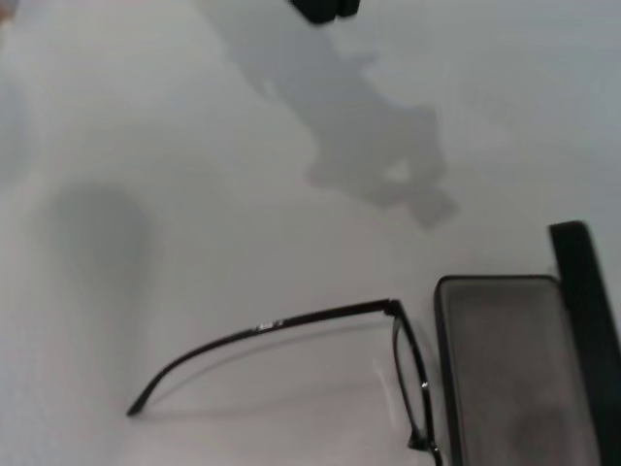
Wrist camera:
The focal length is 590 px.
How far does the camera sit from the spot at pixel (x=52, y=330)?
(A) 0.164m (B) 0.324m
(B)
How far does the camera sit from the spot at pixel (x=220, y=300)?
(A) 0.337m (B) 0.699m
(A)
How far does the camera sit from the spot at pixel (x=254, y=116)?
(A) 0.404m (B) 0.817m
(A)
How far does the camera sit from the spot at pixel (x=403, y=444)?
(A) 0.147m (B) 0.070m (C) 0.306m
(C)
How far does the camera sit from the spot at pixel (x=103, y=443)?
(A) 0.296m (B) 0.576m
(A)
